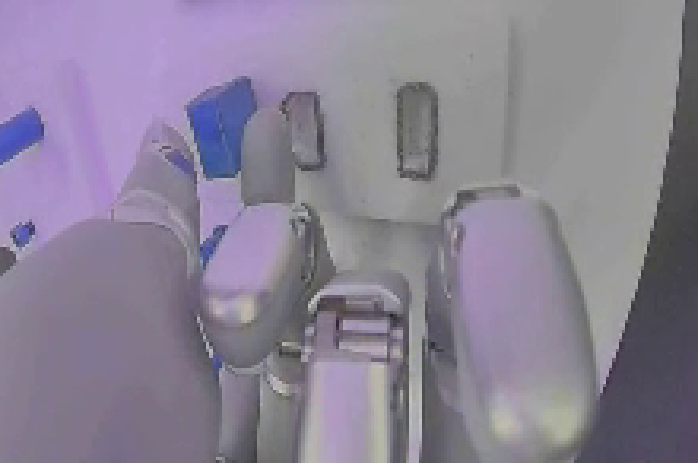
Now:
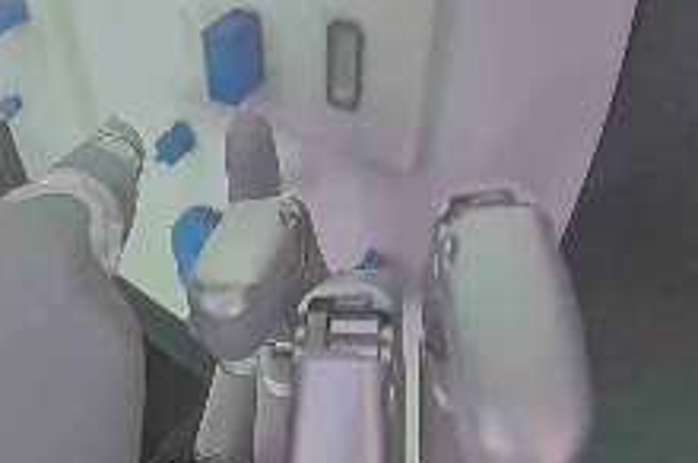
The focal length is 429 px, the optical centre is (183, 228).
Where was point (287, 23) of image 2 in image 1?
[348, 99]
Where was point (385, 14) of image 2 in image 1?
[458, 71]
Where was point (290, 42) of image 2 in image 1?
[352, 118]
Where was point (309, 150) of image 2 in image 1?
[378, 230]
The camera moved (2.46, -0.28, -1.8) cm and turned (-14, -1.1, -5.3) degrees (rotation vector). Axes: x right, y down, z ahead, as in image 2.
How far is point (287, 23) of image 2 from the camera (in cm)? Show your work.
Match in image 1: (348, 99)
Lens distortion: too large to triangulate
Estimated depth ≈ 13.2 cm
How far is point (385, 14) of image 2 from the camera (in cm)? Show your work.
Match in image 1: (458, 71)
Lens distortion: too large to triangulate
Estimated depth ≈ 10.9 cm
